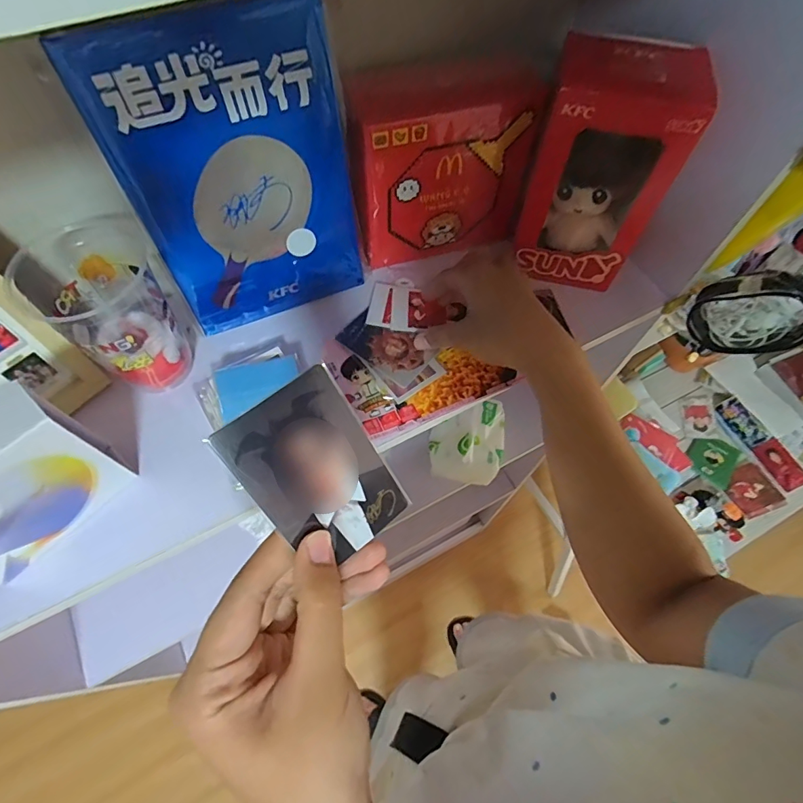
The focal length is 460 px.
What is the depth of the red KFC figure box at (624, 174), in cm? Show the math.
Edges: (649, 38), (582, 288)
True span ≈ 22.6 cm
Span in the image = √((649 - 582)² + (288 - 38)²) = 259 px
Distance from the camera = focal length × true span / span in the image = 460 × 22.6 / 259 = 40.1 cm
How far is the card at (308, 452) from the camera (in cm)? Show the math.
Edges: (262, 401), (362, 548)
True span ≈ 7.8 cm
Span in the image = √((362 - 262)² + (548 - 401)²) = 178 px
Distance from the camera = focal length × true span / span in the image = 460 × 7.8 / 178 = 20.2 cm
